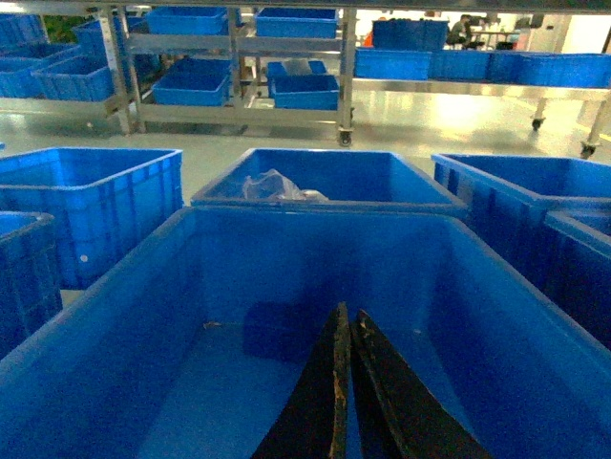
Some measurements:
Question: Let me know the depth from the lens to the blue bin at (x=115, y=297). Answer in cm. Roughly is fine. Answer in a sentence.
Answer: Along the camera's viewing axis, the blue bin at (x=115, y=297) is 28 cm out.

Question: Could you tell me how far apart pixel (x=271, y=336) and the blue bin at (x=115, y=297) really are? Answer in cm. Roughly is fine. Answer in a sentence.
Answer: The distance from pixel (x=271, y=336) to the blue bin at (x=115, y=297) is 23 cm.

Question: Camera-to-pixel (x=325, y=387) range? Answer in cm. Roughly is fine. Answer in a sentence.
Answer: The image puts pixel (x=325, y=387) at a depth of 7 cm.

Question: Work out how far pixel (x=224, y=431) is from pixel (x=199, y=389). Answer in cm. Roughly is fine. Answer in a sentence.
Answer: Going straight from pixel (x=224, y=431) to pixel (x=199, y=389) covers 6 cm.

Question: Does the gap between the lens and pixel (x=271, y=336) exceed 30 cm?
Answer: yes

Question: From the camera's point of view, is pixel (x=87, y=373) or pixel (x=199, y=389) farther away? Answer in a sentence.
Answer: Seen from the camera, of pixel (x=199, y=389) and pixel (x=87, y=373) the further one is pixel (x=199, y=389).

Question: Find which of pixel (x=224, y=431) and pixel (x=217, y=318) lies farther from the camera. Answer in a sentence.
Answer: Of pixel (x=224, y=431) and pixel (x=217, y=318), the one with the larger depth is pixel (x=217, y=318).

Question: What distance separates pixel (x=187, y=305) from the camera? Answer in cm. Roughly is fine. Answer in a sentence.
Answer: Pixel (x=187, y=305) is at a depth of 43 cm.

